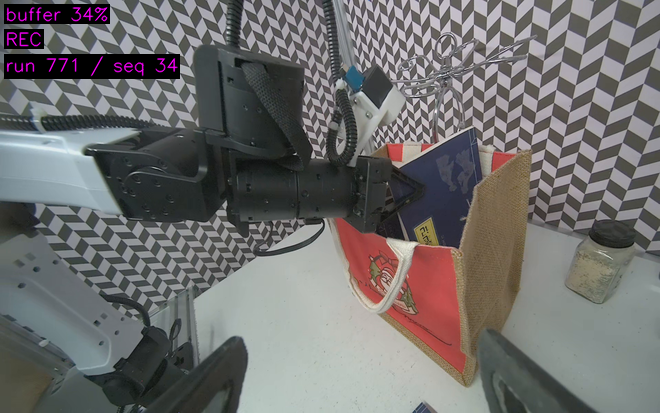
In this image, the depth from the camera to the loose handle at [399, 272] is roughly 22.4 centimeters.
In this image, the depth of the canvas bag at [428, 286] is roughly 24.9 centimeters.
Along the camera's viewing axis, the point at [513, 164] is 25.5 centimeters out.
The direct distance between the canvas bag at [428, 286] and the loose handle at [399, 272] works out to 4.9 centimeters.
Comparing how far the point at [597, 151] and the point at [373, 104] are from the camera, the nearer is the point at [373, 104].
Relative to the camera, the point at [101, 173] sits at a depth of 15.9 centimeters.
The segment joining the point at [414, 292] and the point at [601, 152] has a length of 41.0 centimeters.
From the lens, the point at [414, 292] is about 28.5 centimeters away.
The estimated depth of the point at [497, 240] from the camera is 26.6 centimeters.
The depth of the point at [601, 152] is 39.0 centimeters.
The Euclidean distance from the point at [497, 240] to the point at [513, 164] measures 8.0 centimeters.
